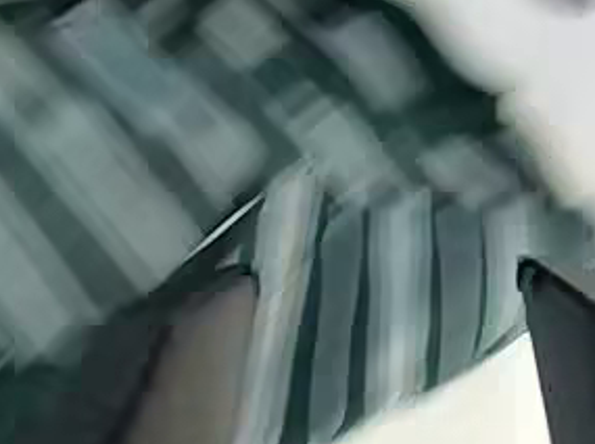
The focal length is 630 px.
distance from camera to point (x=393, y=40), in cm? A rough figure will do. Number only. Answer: 31
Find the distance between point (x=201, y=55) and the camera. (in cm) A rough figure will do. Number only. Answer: 28
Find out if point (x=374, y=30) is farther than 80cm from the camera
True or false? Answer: false
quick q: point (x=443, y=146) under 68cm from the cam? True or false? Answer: true
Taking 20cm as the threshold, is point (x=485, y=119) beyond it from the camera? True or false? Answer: true
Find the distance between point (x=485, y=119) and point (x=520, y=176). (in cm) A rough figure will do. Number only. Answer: 3
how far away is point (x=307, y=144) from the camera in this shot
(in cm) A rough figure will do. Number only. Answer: 26
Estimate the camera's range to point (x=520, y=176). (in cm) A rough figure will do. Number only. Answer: 28
